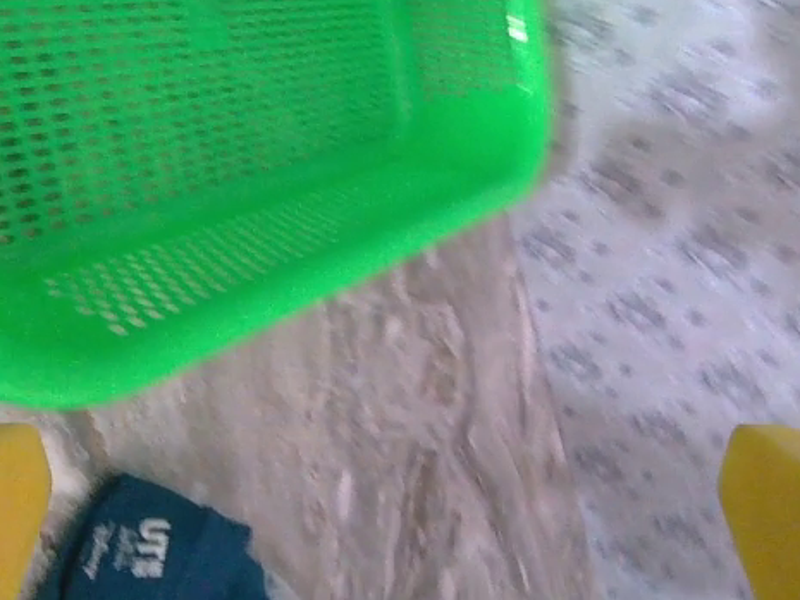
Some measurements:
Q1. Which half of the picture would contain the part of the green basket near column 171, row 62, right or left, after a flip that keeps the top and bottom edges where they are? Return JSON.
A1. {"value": "right"}

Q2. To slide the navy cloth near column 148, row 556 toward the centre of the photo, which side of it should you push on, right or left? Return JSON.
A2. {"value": "left"}

